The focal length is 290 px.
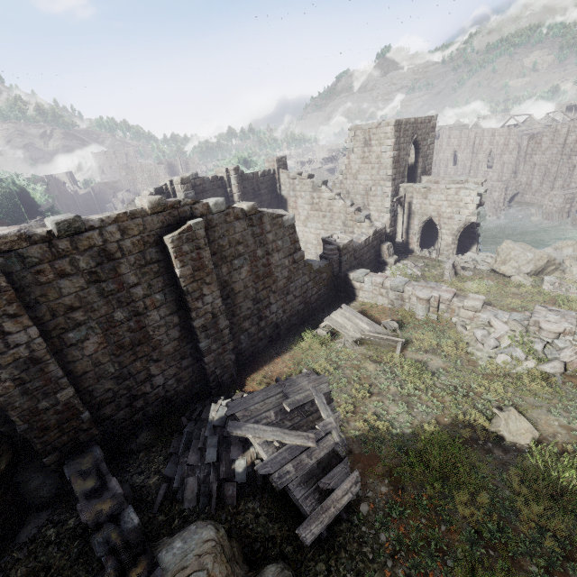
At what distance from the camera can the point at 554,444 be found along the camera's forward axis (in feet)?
23.8

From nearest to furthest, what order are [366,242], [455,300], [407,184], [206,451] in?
[206,451], [455,300], [366,242], [407,184]

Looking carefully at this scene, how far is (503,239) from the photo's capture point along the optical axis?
1283 inches

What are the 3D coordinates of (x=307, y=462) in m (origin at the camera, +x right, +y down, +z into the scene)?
(0.52, 4.72, 7.81)

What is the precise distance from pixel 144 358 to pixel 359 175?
71.8 feet

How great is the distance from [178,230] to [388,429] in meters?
9.08

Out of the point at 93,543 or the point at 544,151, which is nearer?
the point at 93,543

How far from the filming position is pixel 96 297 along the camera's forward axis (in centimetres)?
805

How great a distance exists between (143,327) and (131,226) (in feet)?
10.5

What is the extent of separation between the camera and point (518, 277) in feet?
52.6

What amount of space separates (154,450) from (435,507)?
27.7ft

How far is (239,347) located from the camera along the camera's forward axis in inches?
496

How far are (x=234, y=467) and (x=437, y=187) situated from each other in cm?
2156

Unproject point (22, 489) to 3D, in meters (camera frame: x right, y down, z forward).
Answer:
(-7.59, 5.71, 8.22)

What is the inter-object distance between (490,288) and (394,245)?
10249 mm

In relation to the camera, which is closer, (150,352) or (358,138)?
(150,352)

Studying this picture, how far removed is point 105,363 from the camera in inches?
343

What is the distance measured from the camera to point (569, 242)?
23844 mm

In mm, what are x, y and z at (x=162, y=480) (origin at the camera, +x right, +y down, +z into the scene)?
(-3763, 5733, 8633)

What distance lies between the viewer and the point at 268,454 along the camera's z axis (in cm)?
766

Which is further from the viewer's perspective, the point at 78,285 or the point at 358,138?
the point at 358,138

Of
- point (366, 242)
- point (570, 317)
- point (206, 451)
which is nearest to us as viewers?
point (206, 451)

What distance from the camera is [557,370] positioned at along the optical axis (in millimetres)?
9758
